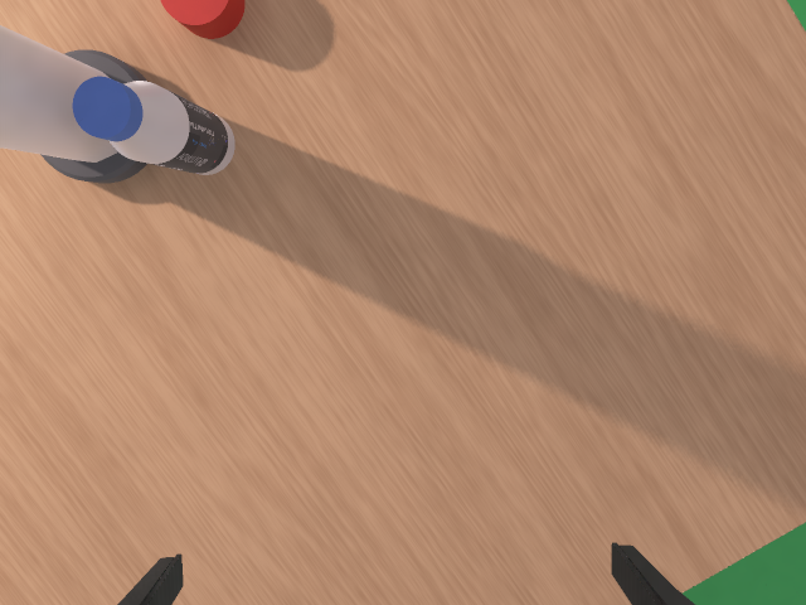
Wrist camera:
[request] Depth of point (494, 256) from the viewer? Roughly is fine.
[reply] 45 cm
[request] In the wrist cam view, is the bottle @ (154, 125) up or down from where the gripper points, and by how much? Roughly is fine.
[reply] Up 12 cm
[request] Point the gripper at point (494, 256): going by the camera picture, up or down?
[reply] Up
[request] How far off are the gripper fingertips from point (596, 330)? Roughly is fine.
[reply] 37 cm
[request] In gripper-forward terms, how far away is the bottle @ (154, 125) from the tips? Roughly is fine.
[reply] 24 cm
